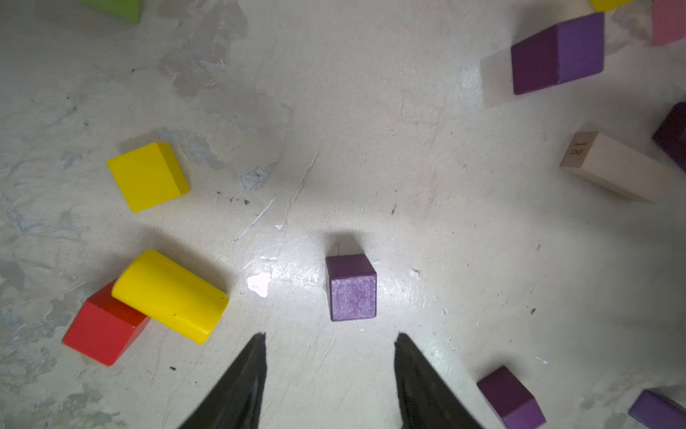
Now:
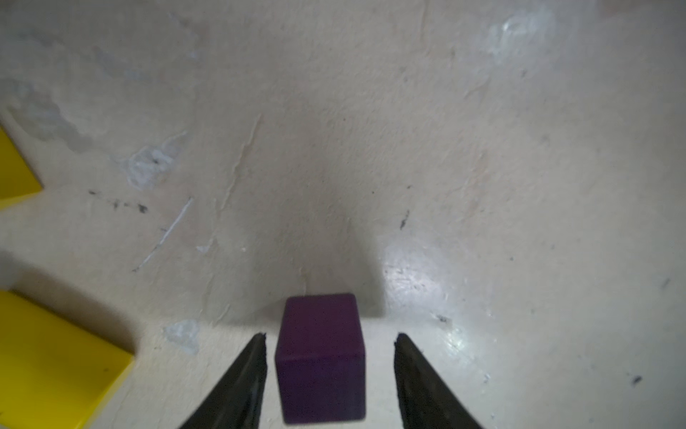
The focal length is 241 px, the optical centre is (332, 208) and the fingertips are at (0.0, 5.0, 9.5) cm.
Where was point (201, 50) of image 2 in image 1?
[290, 118]
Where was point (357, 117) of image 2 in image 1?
[368, 153]
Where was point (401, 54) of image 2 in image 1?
[391, 123]
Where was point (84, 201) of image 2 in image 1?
[212, 197]
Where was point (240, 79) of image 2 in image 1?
[309, 133]
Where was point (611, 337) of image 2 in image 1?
[514, 282]
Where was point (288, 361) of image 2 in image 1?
[336, 280]
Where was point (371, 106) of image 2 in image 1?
[376, 148]
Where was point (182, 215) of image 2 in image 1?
[268, 206]
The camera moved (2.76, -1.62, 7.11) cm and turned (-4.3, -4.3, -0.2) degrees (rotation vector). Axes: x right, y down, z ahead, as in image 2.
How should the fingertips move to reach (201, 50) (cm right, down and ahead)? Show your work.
Same point in image 1: (290, 118)
Lens distortion: small
Corrected for the turn = (290, 118) rotated by (4.3, 4.3, 0.2) degrees = (308, 98)
Disparity in x = 308 - 201 = 107 px
Pixels from centre = 308 - 332 = -24 px
Depth = (focal length × move right - pixels from centre × move ahead) / disparity = (241 × 2.76 - (-24) × 7.11) / 107 = (665.16 - (-170.64)) / 107 = 835.8 / 107 = 7.8 cm
Right of the camera ≈ -4.2 cm
Down from the camera ≈ -4.8 cm
Offset = (right, down, depth) - fingertips = (-4.2, -4.8, 7.8) - (0.0, 5.0, 9.5) = (-4.2, -9.8, -1.7) cm
Between the fingers? no
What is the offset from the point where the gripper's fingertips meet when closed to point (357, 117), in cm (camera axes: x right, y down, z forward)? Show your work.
Same point in image 1: (368, 153)
Lens distortion: small
Corrected for the turn = (368, 153) rotated by (4.3, 4.3, 0.2) degrees = (388, 133)
Disparity in x = 388 - 357 = 31 px
Pixels from centre = 388 - 332 = 56 px
Depth = (focal length × move right - pixels from centre × move ahead) / disparity = (241 × 2.76 - 56 × 7.11) / 31 = (665.16 - 398.16) / 31 = 267 / 31 = 8.6 cm
Right of the camera ≈ 0.9 cm
Down from the camera ≈ -3.0 cm
Offset = (right, down, depth) - fingertips = (0.9, -3.0, 8.6) - (0.0, 5.0, 9.5) = (0.9, -8.0, -0.9) cm
Between the fingers? no
